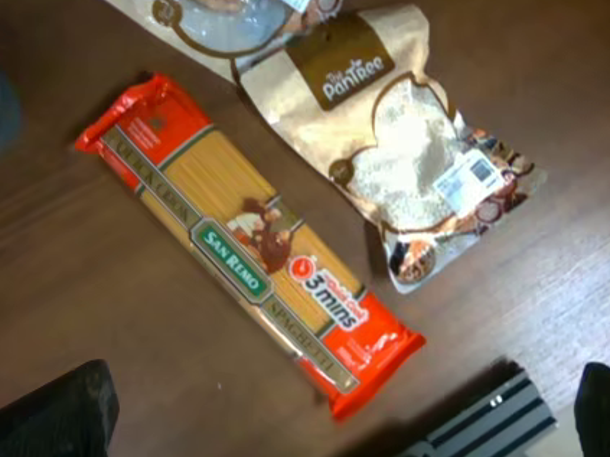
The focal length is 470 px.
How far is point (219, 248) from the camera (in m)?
0.366
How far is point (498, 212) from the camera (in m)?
0.387
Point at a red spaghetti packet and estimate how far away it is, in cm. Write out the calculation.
Position in the image: (186, 172)
Opposite edges: (114, 104), (384, 383)
Span in the image = sqrt((384 - 114)^2 + (383 - 104)^2) = 388 px
Physical span ≈ 31.1 cm
Depth = focal length * physical span / span in the image = 470 * 31.1 / 388 = 37.7 cm
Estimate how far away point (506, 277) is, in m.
0.418
